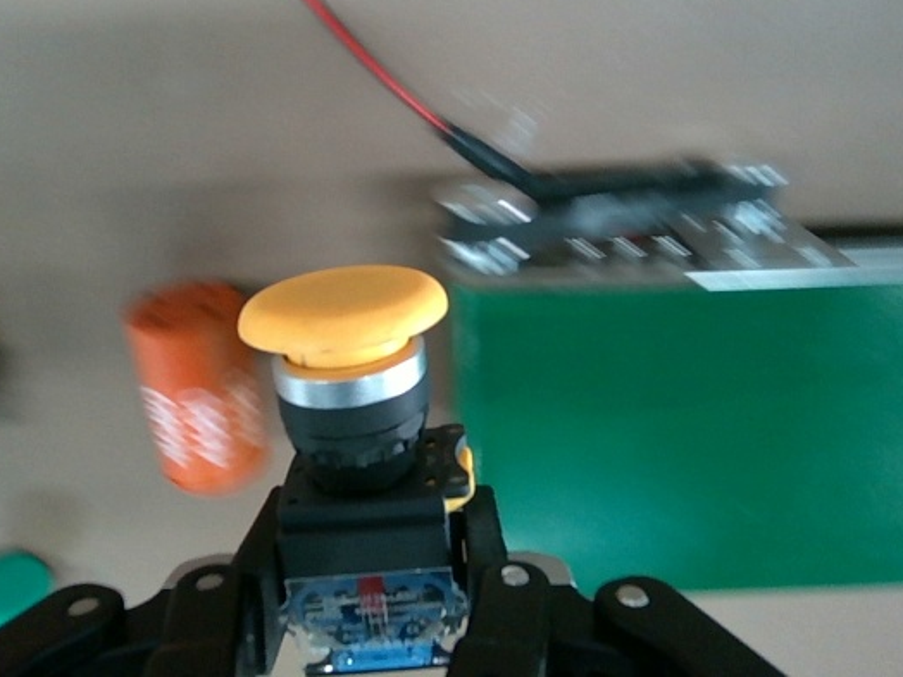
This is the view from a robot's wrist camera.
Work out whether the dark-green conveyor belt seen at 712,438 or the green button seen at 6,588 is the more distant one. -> The green button.
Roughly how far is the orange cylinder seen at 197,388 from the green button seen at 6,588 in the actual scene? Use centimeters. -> 18.1 centimeters.
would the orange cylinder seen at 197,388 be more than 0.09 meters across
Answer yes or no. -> No.
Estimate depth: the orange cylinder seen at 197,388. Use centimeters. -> 26.1 centimeters.
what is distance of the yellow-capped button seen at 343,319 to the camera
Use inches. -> 4.7 inches.
